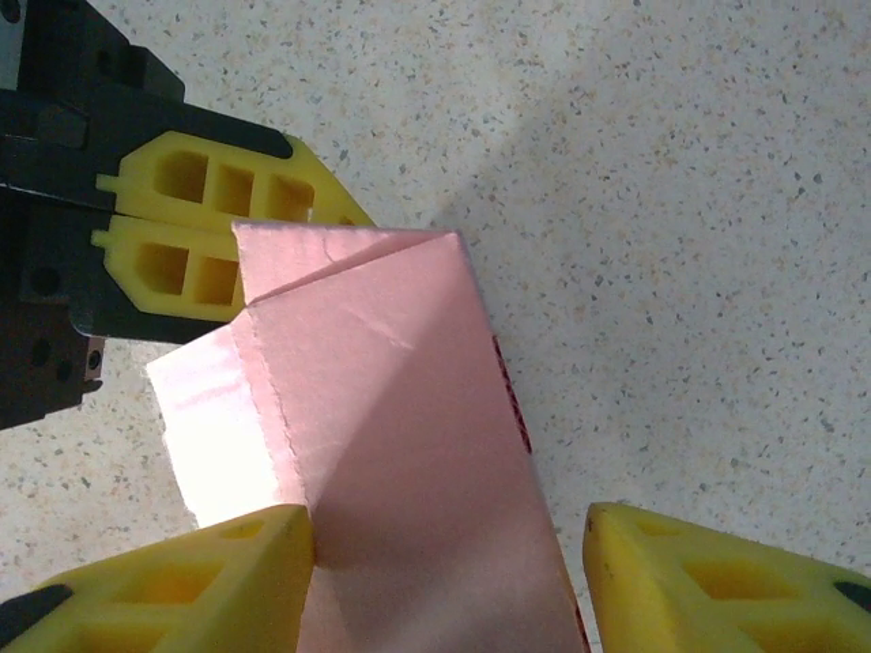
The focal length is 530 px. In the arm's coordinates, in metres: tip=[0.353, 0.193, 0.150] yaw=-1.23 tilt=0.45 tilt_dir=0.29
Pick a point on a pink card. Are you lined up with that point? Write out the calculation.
Pink card: pixel (351, 397)
Spot straight below the gripper: (445, 529)
Offset right in the picture ≈ -0.016 m
Offset up in the picture ≈ 0.025 m
Picture right, in the arm's axes = (cos(yaw), sin(yaw)) = (cos(-1.23), sin(-1.23)) = (0.334, -0.942)
Picture up, in the arm's axes = (-sin(yaw), cos(yaw)) = (0.942, 0.334)
Move = offset right × picture right + offset up × picture up = -0.016 × (0.334, -0.942) + 0.025 × (0.942, 0.334) = (0.018, 0.023) m
Goal = tip + move = (0.353, 0.193) + (0.018, 0.023) = (0.371, 0.216) m
Length of the move = √(0.018² + 0.023²) = 0.029 m
Lined up (within 0.02 m)? 0.029 ≥ 0.02, so no
